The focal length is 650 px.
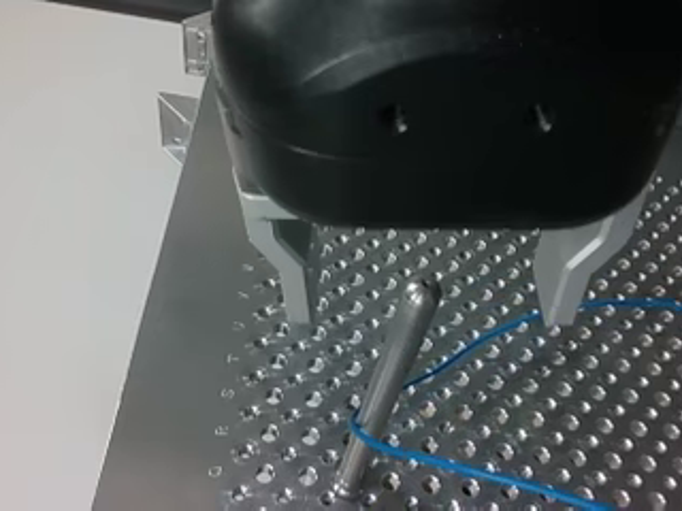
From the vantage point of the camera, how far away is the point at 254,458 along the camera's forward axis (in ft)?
1.012

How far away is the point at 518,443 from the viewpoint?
1.088 ft

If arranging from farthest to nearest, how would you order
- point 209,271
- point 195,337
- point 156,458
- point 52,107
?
1. point 52,107
2. point 209,271
3. point 195,337
4. point 156,458

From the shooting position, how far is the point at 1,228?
1.268 feet

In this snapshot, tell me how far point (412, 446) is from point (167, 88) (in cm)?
32.4

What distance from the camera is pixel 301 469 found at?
1.011 ft

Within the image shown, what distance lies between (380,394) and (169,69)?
368mm

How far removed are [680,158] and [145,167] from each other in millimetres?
404

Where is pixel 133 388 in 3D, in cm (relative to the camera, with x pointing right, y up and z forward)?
(-10.1, -6.5, 32.3)

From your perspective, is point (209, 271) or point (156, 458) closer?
point (156, 458)

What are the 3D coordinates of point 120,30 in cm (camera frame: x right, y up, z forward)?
(-17.3, 17.7, 53.0)

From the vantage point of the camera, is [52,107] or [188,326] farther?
[52,107]

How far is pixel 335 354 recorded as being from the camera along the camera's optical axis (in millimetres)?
353

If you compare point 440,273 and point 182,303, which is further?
point 440,273

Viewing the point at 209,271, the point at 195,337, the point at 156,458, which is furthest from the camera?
the point at 209,271

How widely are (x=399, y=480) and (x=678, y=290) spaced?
237 millimetres

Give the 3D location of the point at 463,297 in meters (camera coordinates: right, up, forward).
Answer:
(0.074, -0.025, 0.387)

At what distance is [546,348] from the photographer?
0.372 metres

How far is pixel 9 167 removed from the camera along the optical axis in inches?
16.47

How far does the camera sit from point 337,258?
1.287ft

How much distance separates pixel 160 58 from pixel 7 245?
0.204 metres

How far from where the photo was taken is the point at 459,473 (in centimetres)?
31.6
